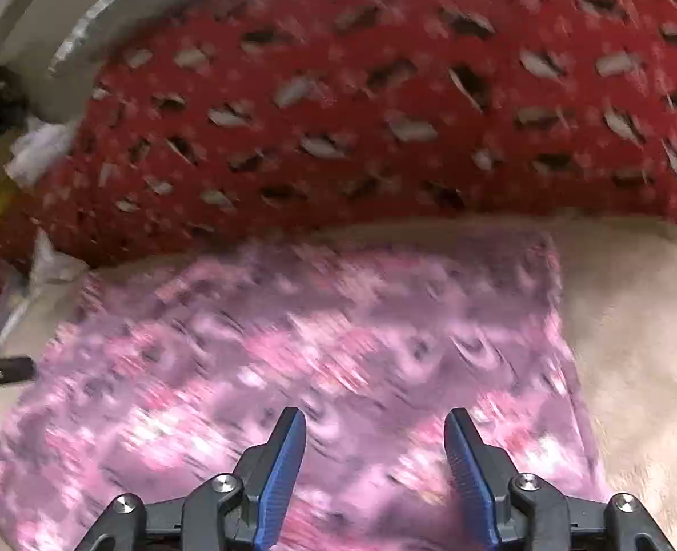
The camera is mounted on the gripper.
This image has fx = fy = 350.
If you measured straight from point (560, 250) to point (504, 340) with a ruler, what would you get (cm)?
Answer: 11.3 centimetres
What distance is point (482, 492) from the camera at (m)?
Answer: 0.067 metres
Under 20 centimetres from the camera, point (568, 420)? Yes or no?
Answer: Yes
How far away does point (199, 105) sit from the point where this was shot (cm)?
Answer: 31.2 centimetres
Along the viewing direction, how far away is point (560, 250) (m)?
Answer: 0.217 metres
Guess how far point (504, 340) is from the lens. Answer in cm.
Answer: 15.4 centimetres
